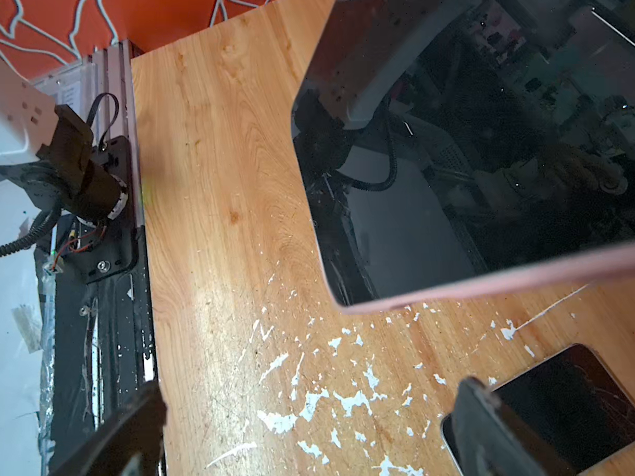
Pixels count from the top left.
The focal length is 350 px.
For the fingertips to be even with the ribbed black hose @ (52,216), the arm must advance 11 inches.
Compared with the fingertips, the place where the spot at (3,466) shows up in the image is lower.
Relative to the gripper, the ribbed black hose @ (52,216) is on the left.
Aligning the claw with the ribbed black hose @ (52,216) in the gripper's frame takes 11 inches left and 4 inches down.
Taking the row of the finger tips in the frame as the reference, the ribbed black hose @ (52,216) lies above it.
